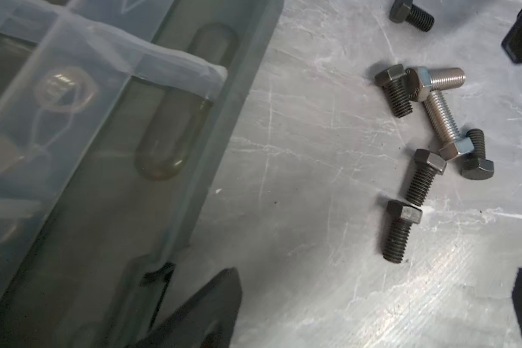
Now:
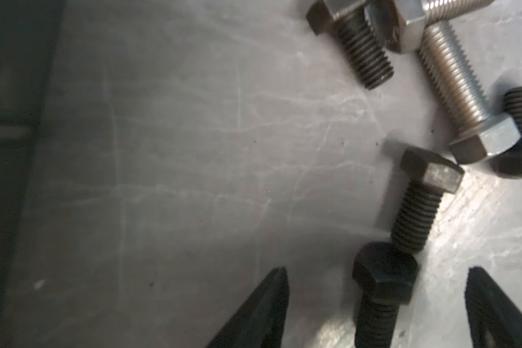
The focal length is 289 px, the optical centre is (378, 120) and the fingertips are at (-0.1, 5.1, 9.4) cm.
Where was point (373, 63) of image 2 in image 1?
[403, 104]
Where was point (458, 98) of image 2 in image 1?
[443, 127]
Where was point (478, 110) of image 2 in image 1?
[453, 133]
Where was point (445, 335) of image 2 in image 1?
[430, 267]
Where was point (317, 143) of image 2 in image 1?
[369, 142]
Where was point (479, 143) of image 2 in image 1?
[453, 147]
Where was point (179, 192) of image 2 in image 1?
[297, 154]
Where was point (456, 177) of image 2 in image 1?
[443, 162]
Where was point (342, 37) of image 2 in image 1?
[389, 90]
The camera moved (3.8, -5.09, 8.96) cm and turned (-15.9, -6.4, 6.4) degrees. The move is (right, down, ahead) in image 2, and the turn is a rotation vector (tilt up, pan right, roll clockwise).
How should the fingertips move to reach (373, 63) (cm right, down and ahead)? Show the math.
In image 1: (403, 104)
Lens distortion: small
With the camera's turn undone = (403, 104) rotated by (15.9, 6.4, -6.4) degrees = (432, 14)
Disparity in x = 432 - 373 = 59 px
Pixels from centre = 432 - 378 = 54 px
Depth = (focal length * move right - pixels from centre * move ahead) / disparity = (289 * 3.8 - 54 * 8.96) / 59 = (1098.2 - 483.84) / 59 = 614.36 / 59 = 10.4 cm
Right of the camera ~ -0.2 cm
Down from the camera ~ -1.9 cm
Offset = (right, down, depth) - fingertips = (-0.2, -1.9, 10.4) - (-0.1, 5.1, 9.4) = (-0.1, -7.0, 1.0) cm
Would the fingertips close on that exact spot? no
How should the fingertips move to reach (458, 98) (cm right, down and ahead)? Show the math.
In image 1: (443, 127)
Lens distortion: small
With the camera's turn undone = (443, 127) rotated by (15.9, 6.4, -6.4) degrees = (477, 34)
Disparity in y = 34 - 98 = -64 px
Pixels from centre = 34 - 120 = -86 px
Depth = (focal length * move down - pixels from centre * move ahead) / disparity = (289 * (-5.09) - (-86) * 8.96) / (-64) = (-1471.01 - (-770.56)) / (-64) = -700.45 / (-64) = 10.9 cm
Right of the camera = (x - centre x) * depth / focal length = (458 - 378) * 10.9 / 289 = 3.0 cm
Down from the camera = (y - centre y) * depth / focal length = (98 - 120) * 10.9 / 289 = -0.8 cm
Offset = (right, down, depth) - fingertips = (3.0, -0.8, 10.9) - (-0.1, 5.1, 9.4) = (3.1, -5.9, 1.5) cm
Would the fingertips close on that exact spot? no
